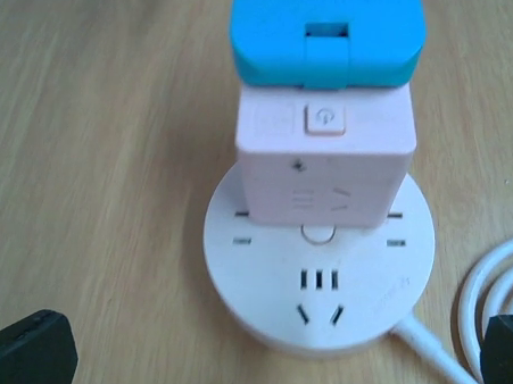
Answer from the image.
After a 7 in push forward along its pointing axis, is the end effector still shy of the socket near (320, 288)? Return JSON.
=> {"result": false}
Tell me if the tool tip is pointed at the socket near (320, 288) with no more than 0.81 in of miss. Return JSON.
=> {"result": false}
